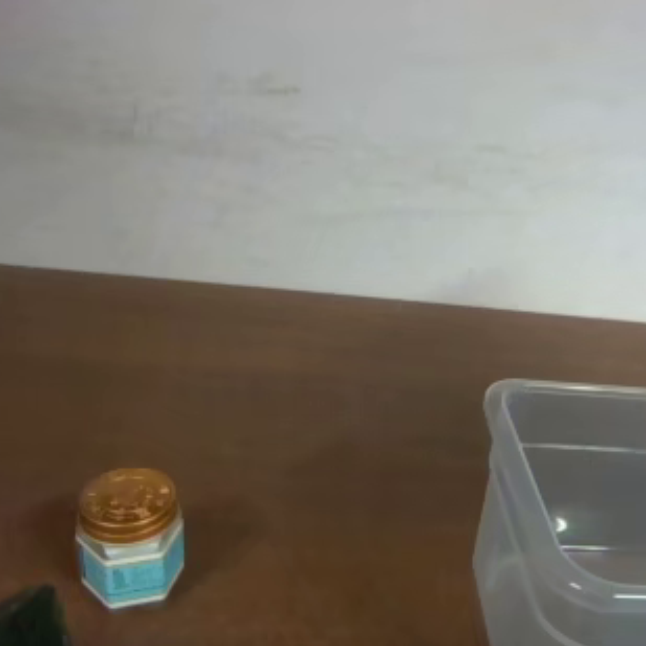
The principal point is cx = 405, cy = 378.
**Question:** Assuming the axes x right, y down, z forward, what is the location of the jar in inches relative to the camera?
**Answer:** -4.4, 2.3, 10.9

